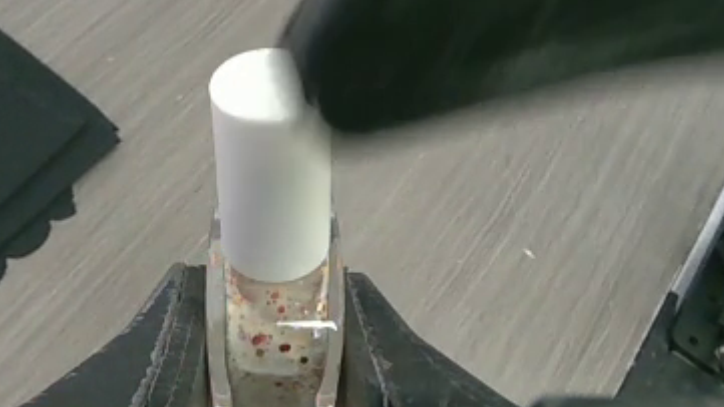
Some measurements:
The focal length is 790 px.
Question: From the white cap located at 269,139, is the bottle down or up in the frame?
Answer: down

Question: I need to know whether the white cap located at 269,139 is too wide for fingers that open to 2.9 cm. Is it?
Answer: no

